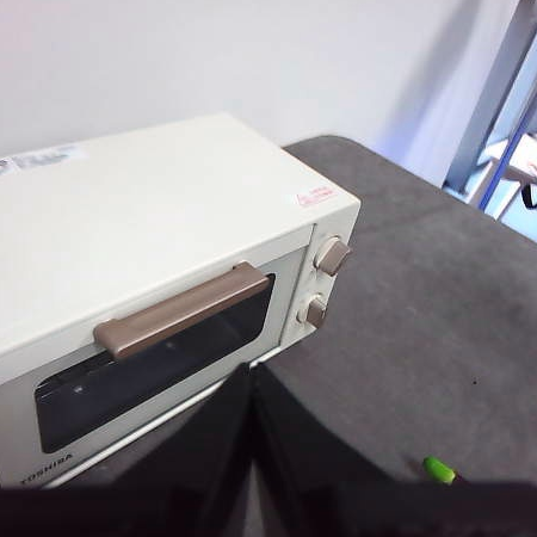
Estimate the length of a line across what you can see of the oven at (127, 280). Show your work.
Physical size ~ 27.6 cm
Endpoints: (98, 139), (159, 427)
Size in pixels = sqrt((159 - 98)**2 + (427 - 139)**2) = 294 px
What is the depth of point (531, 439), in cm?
58.0
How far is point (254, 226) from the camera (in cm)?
44.5
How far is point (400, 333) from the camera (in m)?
0.68
